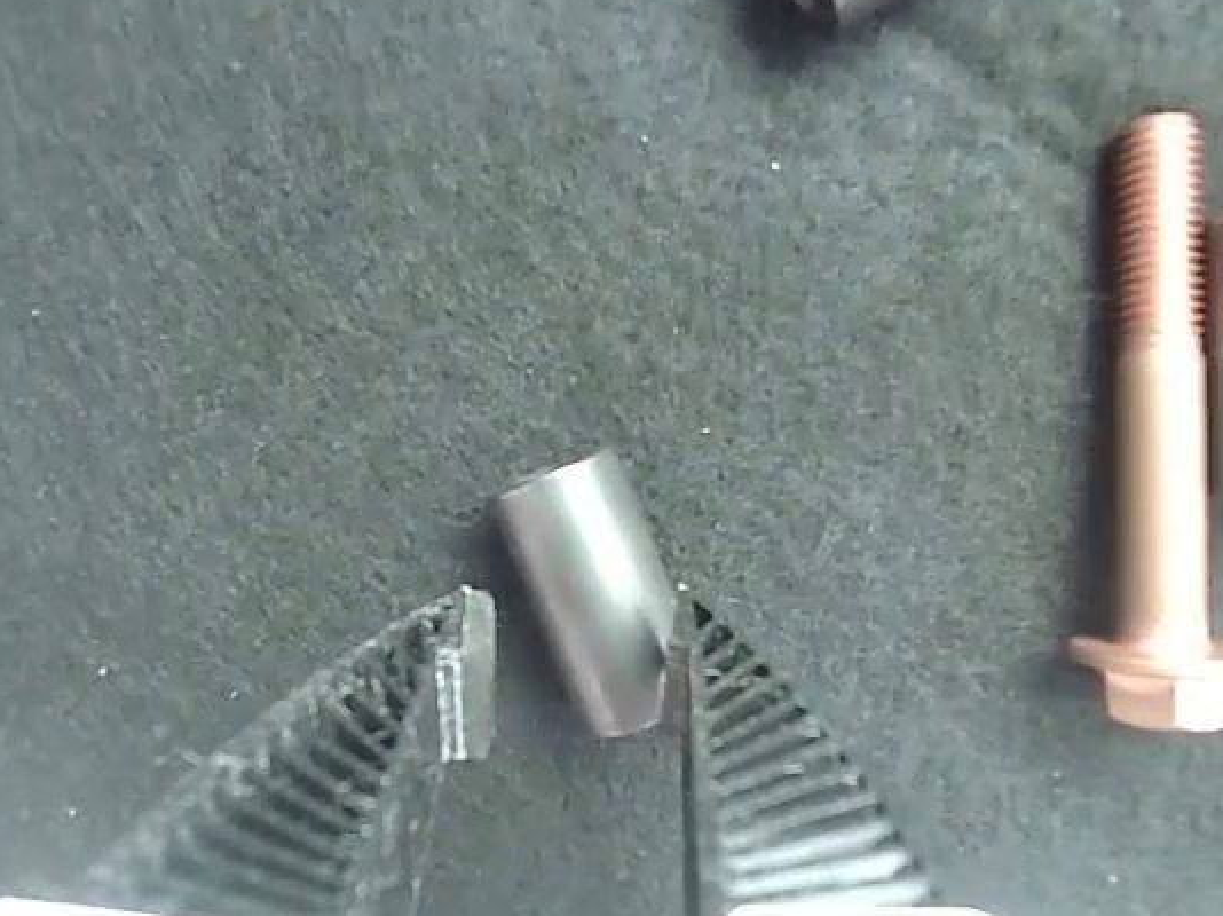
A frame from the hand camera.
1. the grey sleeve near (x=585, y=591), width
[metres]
Just about 0.018 m.
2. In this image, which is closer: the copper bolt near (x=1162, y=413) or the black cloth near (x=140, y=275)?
I'd say the copper bolt.
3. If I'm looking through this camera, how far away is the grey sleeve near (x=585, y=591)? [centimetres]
Close to 14.0 cm.
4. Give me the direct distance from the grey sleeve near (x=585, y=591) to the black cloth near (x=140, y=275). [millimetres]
Just about 90 mm.
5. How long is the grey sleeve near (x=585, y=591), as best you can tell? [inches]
Maybe 1.4 in.
